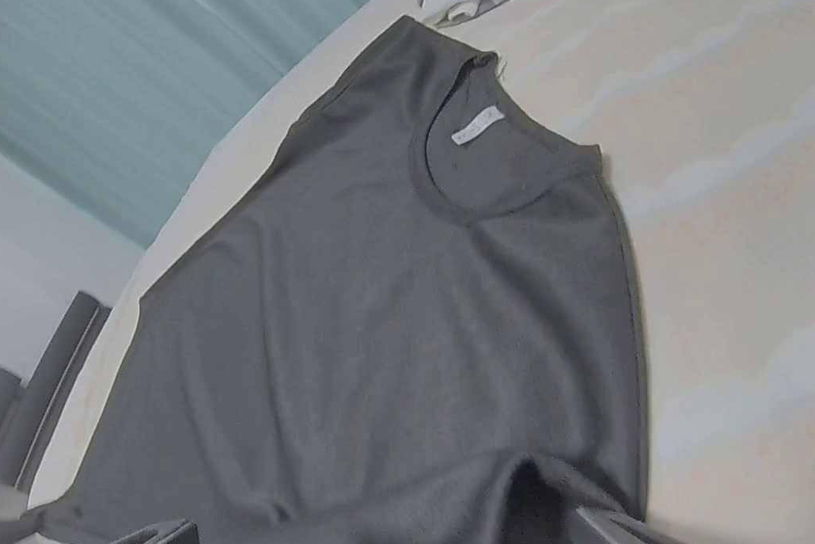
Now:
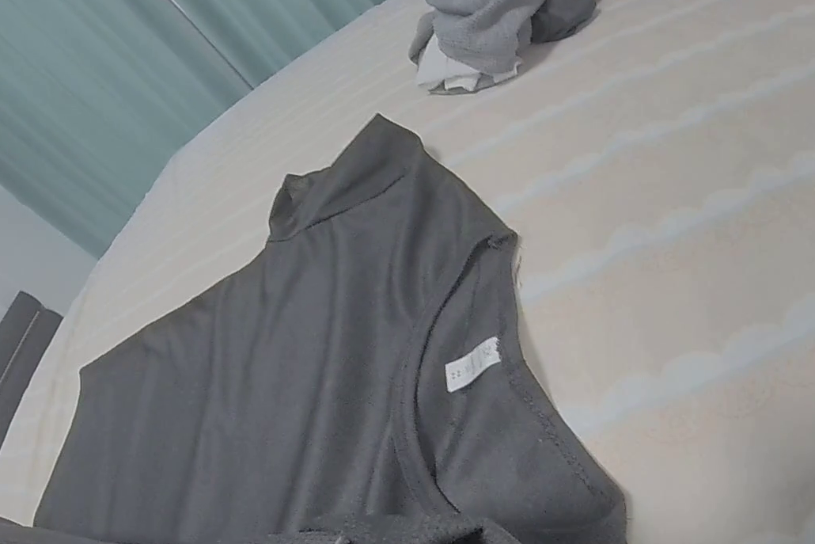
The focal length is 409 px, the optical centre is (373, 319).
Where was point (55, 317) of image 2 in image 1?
[109, 311]
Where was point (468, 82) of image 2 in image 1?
[469, 8]
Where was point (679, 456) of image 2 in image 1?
[689, 261]
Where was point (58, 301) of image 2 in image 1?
[112, 296]
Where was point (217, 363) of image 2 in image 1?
[236, 291]
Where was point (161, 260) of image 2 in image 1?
[198, 228]
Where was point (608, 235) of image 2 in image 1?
[598, 88]
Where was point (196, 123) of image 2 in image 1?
[236, 115]
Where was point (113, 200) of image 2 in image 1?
[163, 198]
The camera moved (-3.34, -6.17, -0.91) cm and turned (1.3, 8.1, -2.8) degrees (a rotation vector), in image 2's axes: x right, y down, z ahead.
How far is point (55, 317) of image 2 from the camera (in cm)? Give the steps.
In image 1: (109, 311)
Lens distortion: too large to triangulate
Estimated depth: about 200.3 cm
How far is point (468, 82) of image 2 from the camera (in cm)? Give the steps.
In image 1: (469, 8)
Lens distortion: too large to triangulate
Estimated depth: about 36.0 cm
